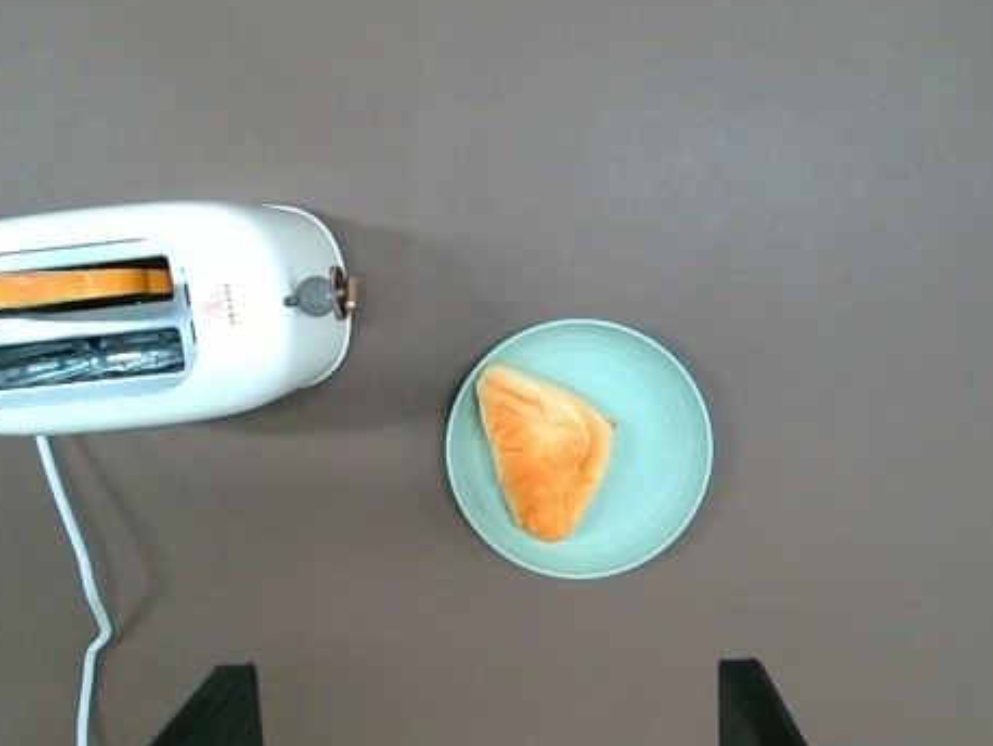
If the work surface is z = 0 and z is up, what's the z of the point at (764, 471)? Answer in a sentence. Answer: Its height is 0.0 centimeters.
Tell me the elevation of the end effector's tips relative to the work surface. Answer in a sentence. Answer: The tips are 49.1 centimeters up.
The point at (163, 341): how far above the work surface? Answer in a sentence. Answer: Its height is 14.9 centimeters.
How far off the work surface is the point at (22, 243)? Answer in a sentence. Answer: Its height is 16.0 centimeters.
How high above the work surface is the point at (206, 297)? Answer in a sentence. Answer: It's 16.3 centimeters up.
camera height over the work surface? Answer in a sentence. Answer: It's 63.7 centimeters up.
